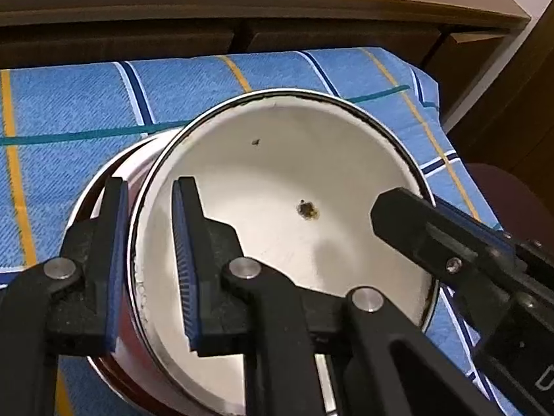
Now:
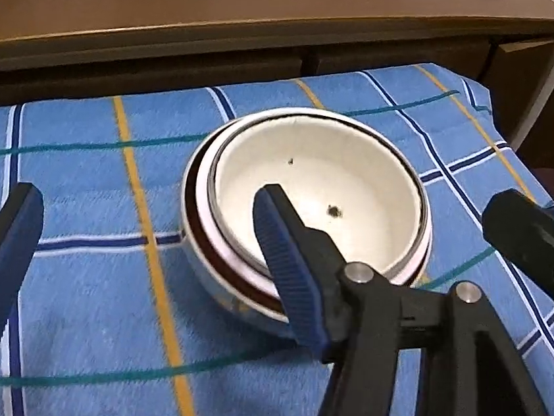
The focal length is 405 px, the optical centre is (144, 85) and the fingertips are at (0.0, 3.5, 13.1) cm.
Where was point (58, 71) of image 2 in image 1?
out of view
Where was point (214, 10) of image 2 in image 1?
out of view
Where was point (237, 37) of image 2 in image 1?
[162, 4]
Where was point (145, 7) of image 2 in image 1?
out of view
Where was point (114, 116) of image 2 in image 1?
out of view
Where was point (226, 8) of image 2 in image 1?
out of view
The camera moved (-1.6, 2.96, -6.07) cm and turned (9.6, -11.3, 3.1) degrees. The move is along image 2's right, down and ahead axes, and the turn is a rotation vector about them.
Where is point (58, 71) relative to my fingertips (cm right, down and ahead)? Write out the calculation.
In image 1: out of view, so can't triangulate
Estimated depth ≈ 33.0 cm
Right of the camera ≈ -7.2 cm
Down from the camera ≈ -1.2 cm
From the fingertips = (right, down, depth) − fingertips = (-7.2, -1.2, 33.0) − (0.0, 3.5, 13.1) = (-7.2, -4.7, 19.9) cm
Between the fingers? no
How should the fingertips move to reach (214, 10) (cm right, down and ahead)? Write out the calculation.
In image 1: out of view, so can't triangulate
Estimated depth ≈ 34.6 cm
Right of the camera ≈ 6.1 cm
Down from the camera ≈ -6.5 cm
From the fingertips = (right, down, depth) − fingertips = (6.1, -6.5, 34.6) − (0.0, 3.5, 13.1) = (6.1, -10.0, 21.5) cm
Between the fingers? no
